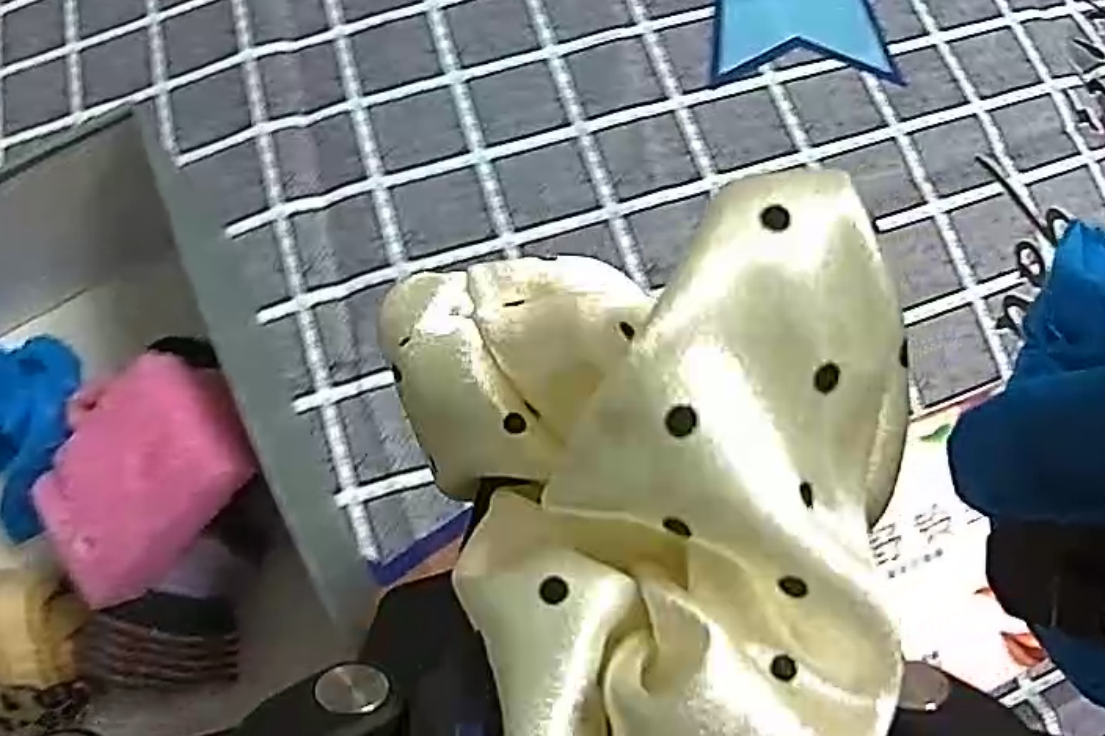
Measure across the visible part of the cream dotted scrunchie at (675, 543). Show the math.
True size ≈ 3.7 cm
Opposite edges: (467, 614), (879, 514)
Size in pixels = √((879 − 467)² + (614 − 514)²) = 424 px
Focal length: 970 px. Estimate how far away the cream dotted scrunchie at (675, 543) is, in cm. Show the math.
Depth = focal length × true size / size in pixels = 970 × 3.7 / 424 = 8.5 cm
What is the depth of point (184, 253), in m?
0.264
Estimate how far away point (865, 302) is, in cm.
9.0
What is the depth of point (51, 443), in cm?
27.8
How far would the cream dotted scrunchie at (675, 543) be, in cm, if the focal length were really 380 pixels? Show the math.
Depth = focal length × true size / size in pixels = 380 × 3.7 / 424 = 3.3 cm
